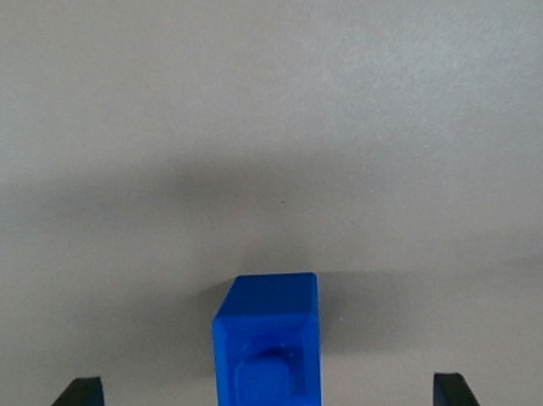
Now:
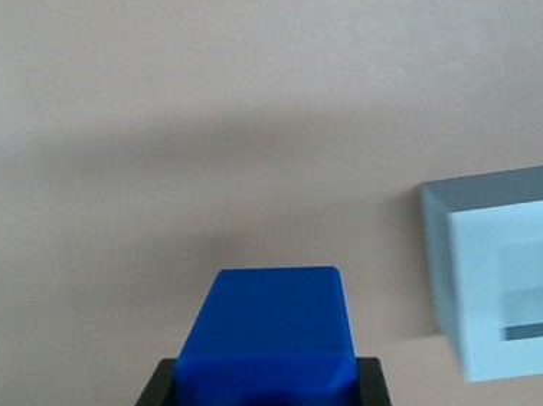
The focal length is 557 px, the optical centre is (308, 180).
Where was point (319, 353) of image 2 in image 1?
moved
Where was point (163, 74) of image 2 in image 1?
[328, 120]
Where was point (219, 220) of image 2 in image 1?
[387, 284]
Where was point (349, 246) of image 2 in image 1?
[534, 311]
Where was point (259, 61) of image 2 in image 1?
[437, 104]
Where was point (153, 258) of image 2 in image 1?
hidden
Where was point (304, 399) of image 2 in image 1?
moved
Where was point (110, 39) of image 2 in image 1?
[269, 83]
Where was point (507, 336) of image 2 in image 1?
out of view
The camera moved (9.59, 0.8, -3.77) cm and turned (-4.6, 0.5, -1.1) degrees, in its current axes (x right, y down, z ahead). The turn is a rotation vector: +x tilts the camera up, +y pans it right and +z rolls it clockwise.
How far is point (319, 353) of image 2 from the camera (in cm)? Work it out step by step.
Match in image 1: it moved, so can't triangulate
Estimated depth ≈ 14.2 cm
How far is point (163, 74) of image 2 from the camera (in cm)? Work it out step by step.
Match in image 1: (328, 120)
Lens distortion: small
With the camera's turn undone = (328, 120) rotated by (4.6, -0.5, 1.1) degrees = (325, 75)
Parallax in x = 325 - 163 = 162 px
Pixels from centre = 325 - 308 = 17 px
Depth = (focal length * move right - pixels from centre * move ahead) / parallax = (557 * 9.59 - 17 * (-3.77)) / 162 = (5341.63 - (-64.09)) / 162 = 5405.72 / 162 = 33.4 cm
